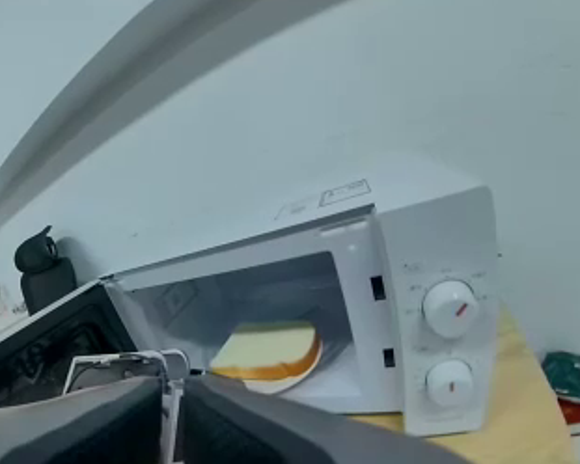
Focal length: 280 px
The microwave near (411, 306) and the surface at (334, 259) sit about 72 mm from each other.
Measured from the camera, the closer of the microwave near (411, 306) and the surface at (206, 327) is the microwave near (411, 306).
The estimated distance from the surface at (148, 230) to the surface at (179, 368) is 759 mm.
The estimated distance from the surface at (25, 259) to the surface at (206, 327) is 1096 mm.
Going straight from the surface at (41, 56) to the surface at (386, 133) covers 1012 mm.
